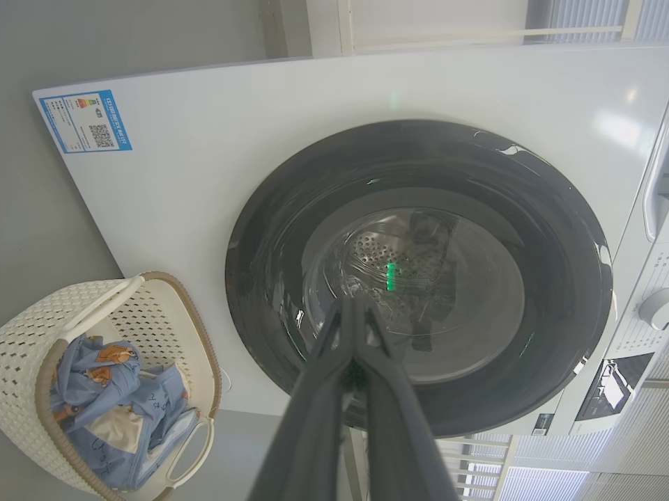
| washing machine in frame | true |
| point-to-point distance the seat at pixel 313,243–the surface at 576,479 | seat not found |
| deeper of the surface at 444,140 and the surface at 543,459 | the surface at 543,459 |
| the basket at pixel 8,348 depth estimate | 36.0 cm |
